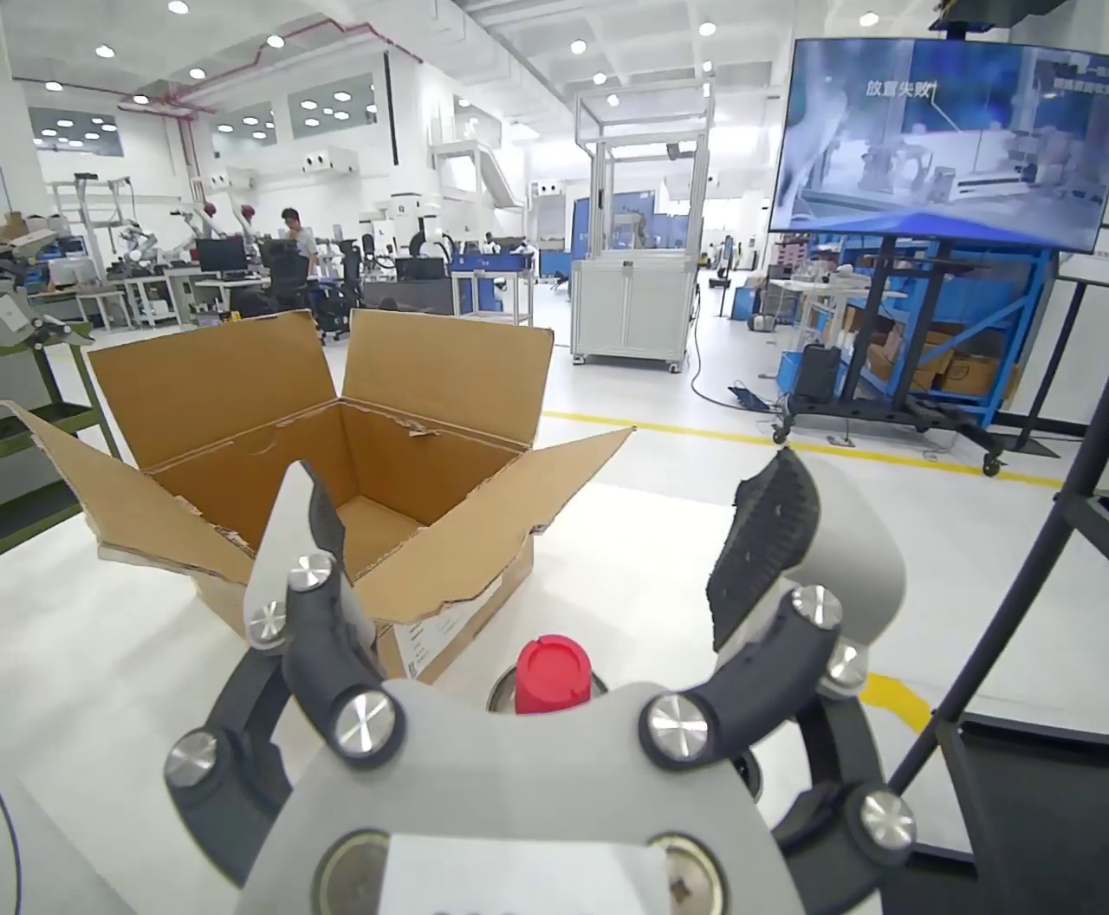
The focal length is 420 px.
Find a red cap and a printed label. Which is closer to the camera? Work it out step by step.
Red cap: at (552, 668), depth ≈ 17.8 cm
Printed label: at (433, 875), depth ≈ 4.3 cm
Depths: 4.3 < 17.8
Closer: printed label
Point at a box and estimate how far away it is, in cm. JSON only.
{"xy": [433, 475], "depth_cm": 50.2}
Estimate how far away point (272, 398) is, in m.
0.488
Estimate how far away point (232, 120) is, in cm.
580.5
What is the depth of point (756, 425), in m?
2.455
